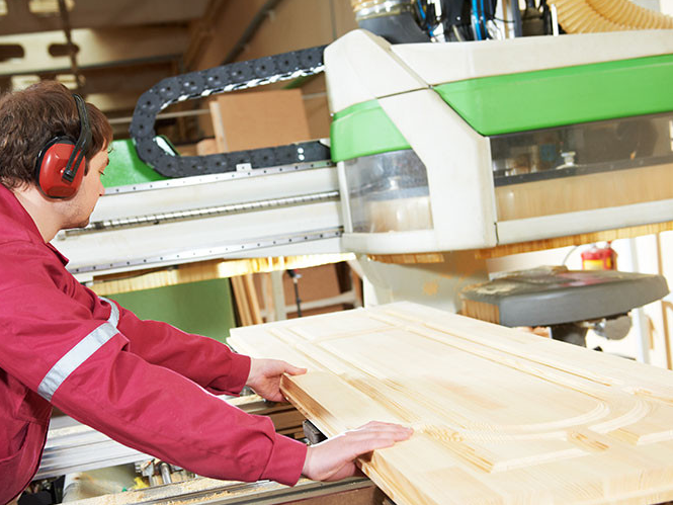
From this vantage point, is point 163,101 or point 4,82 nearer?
point 163,101

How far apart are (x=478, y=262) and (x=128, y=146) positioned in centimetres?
111

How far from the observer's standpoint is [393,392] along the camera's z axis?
4.14 feet

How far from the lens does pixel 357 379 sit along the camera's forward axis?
55.1 inches

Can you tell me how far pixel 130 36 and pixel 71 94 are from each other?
9249 mm

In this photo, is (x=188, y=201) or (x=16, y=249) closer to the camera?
(x=16, y=249)

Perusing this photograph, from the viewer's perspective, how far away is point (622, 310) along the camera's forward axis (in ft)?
6.67

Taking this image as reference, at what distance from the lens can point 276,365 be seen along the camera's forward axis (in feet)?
5.03

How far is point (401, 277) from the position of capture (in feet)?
7.89

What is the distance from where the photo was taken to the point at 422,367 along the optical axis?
1.42 meters

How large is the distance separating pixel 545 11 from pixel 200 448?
5.48ft

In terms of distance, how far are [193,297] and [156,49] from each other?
26.7 feet

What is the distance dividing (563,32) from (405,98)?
0.51m

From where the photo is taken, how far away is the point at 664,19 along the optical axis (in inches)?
79.2

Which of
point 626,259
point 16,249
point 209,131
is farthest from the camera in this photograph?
point 209,131

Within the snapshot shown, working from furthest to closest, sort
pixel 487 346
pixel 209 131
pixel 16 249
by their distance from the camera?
pixel 209 131 → pixel 487 346 → pixel 16 249

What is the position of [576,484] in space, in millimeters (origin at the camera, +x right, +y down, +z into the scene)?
(255, 247, 794)

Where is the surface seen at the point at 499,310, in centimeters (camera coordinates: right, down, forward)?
(43, 15, 197)

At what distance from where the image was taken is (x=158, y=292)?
9.05 feet

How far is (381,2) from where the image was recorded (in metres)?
2.10

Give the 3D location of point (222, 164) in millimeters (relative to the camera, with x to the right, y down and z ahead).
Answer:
(-346, -266, 2289)

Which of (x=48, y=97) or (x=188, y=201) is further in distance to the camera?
(x=188, y=201)

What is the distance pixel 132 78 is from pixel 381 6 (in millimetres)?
9842
